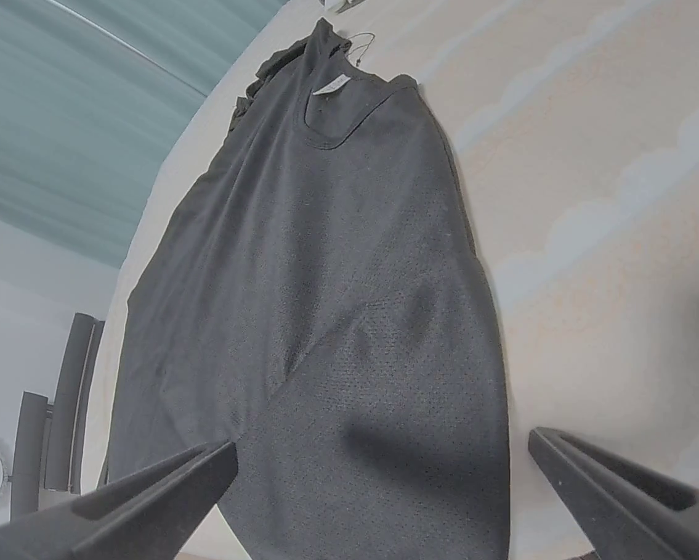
Which sits in front relative to the camera, the point at (201, 168) or the point at (153, 76)?
Answer:
point at (201, 168)
Need depth of the point at (194, 51) from the camera. I need it in cm. Just the number.
Answer:
124.2
Tell me which of the point at (134, 204) and the point at (568, 265) sits nearer to the lens.
Answer:
point at (568, 265)
Would you say the point at (353, 226) is behind the point at (374, 332), depth-wise, from the camera's view?
Answer:
Yes.
